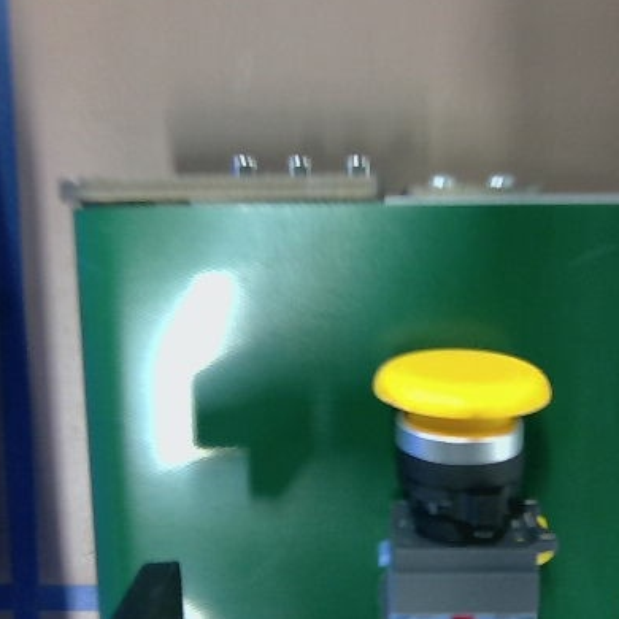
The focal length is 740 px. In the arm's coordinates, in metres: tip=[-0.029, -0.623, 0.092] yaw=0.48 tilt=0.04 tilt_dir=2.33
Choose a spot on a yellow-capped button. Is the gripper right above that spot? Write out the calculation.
Yellow-capped button: pixel (456, 384)
Where the gripper would land: (410, 551)
Offset right in the picture ≈ 0.011 m
Offset up in the picture ≈ 0.039 m
Picture right, in the arm's axes = (cos(yaw), sin(yaw)) = (cos(0.48), sin(0.48)) = (0.887, 0.462)
Picture up, in the arm's axes = (-sin(yaw), cos(yaw)) = (-0.462, 0.887)
Move = offset right × picture right + offset up × picture up = 0.011 × (0.887, 0.462) + 0.039 × (-0.462, 0.887) = (-0.008, 0.040) m
Target = tip + move = (-0.029, -0.623) + (-0.008, 0.040) = (-0.037, -0.583) m
Length of the move = √((-0.008)² + 0.040²) = 0.041 m
Lined up (within 0.02 m)? 0.041 ≥ 0.02, so no
